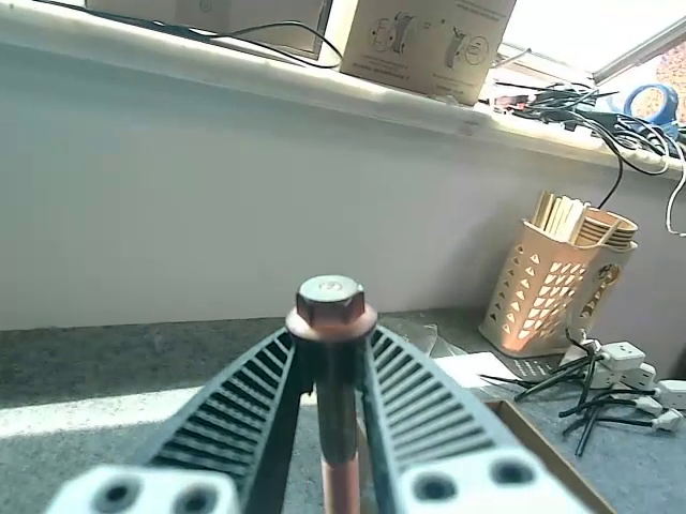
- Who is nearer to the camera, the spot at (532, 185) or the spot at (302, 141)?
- The spot at (302, 141)
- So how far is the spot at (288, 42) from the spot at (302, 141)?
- 0.090 m
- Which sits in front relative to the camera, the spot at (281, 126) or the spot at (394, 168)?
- The spot at (281, 126)
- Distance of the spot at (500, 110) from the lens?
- 0.657 m
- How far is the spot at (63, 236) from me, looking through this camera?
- 0.416 m
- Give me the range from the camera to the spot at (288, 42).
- 0.434 m
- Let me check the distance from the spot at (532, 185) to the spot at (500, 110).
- 0.111 m
